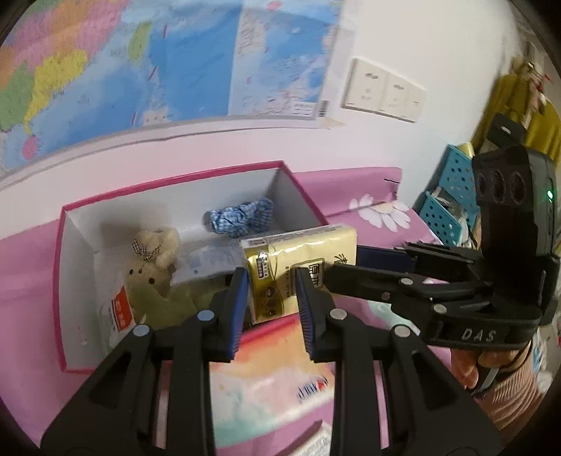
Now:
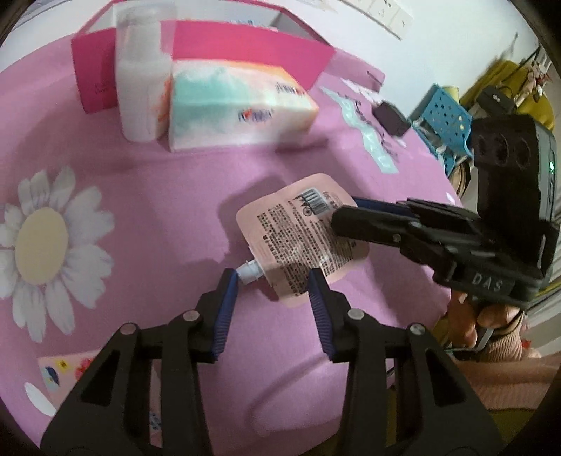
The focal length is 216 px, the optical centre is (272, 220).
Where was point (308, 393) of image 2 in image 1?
out of view
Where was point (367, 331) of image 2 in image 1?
on the gripper
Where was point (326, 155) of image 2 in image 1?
hidden
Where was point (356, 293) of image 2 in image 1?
out of view
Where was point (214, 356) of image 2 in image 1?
on the gripper
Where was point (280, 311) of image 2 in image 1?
out of view
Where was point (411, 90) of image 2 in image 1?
[426, 165]
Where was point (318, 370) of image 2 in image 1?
out of view
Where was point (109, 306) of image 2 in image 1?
out of view
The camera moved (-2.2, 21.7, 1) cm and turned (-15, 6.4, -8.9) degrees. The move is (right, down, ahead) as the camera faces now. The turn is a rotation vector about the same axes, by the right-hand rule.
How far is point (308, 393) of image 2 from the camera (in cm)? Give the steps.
Same point in image 1: out of view, so can't triangulate
Depth by eye ~ 11.0 cm
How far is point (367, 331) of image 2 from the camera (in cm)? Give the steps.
Same point in image 1: it moves with the camera, so can't triangulate
Depth by eye ~ 6.5 cm
